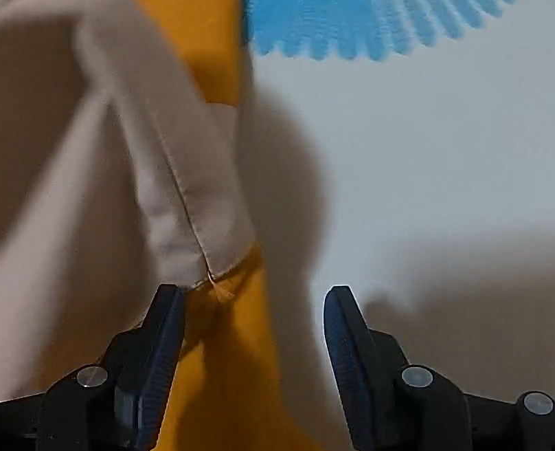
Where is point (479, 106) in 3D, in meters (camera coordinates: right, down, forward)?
(0.090, -0.050, 0.166)

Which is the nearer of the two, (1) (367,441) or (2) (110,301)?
(1) (367,441)

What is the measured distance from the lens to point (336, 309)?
0.109 meters

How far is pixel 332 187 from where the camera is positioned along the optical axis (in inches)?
6.77

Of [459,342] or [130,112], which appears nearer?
[130,112]

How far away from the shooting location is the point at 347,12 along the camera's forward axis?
0.630 feet

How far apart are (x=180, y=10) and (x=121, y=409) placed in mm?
178

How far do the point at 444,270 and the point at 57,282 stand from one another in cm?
14.4

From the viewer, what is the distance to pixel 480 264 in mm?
152

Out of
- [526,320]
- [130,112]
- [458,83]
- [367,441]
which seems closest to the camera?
[367,441]

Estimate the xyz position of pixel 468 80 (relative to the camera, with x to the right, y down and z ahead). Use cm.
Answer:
(8.8, -6.4, 17.0)

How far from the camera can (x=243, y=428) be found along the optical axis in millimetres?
125

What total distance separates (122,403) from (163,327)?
25 mm

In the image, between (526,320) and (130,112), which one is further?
(526,320)

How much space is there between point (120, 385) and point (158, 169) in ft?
0.228

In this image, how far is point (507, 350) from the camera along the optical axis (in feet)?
0.466

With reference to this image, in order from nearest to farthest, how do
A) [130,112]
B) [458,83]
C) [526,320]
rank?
[130,112], [526,320], [458,83]

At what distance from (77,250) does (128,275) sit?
0.020m

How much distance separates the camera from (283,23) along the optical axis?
0.198 m

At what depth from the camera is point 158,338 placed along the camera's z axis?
0.300 feet

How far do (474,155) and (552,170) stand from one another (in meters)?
0.038

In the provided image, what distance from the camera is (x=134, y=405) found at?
72mm

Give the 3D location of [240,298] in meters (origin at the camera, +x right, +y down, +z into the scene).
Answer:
(-0.012, 0.024, 0.137)
